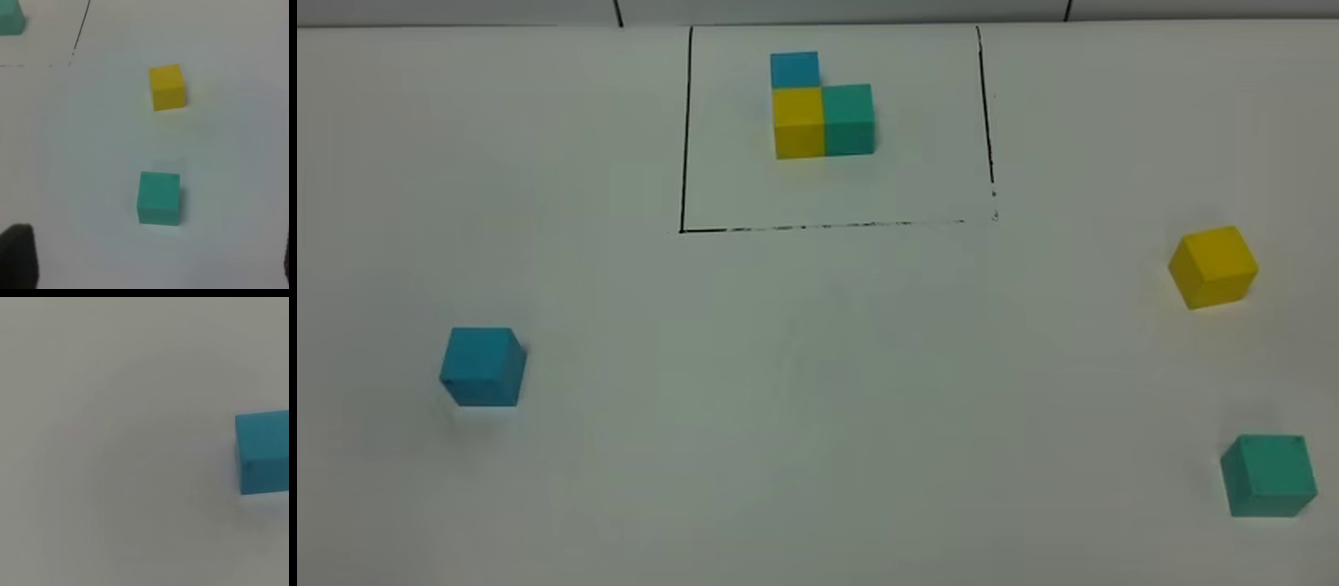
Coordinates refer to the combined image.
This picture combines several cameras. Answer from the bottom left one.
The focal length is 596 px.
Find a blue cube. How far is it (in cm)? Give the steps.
Pixel: (268, 451)
Opposite edges: (265, 412), (272, 493)
Size in pixels = √((272 − 265)² + (493 − 412)²) = 81 px
Physical size ≈ 5.5 cm
Distance = focal length × physical size / size in pixels = 596 × 5.5 / 81 = 40.5 cm
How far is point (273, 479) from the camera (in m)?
0.404
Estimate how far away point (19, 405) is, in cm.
48.1
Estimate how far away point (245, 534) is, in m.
0.401
